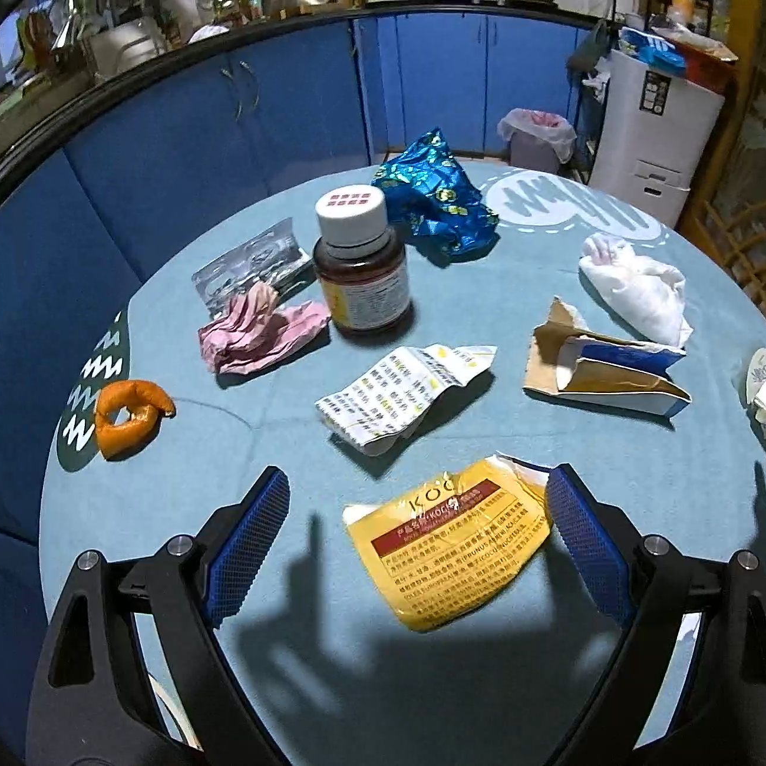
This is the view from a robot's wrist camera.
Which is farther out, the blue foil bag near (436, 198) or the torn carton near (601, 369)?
The blue foil bag.
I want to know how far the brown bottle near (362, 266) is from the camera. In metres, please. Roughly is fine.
0.15 m.
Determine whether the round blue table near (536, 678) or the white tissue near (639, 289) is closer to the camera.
The round blue table.
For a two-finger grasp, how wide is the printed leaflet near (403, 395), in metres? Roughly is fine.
0.03 m.
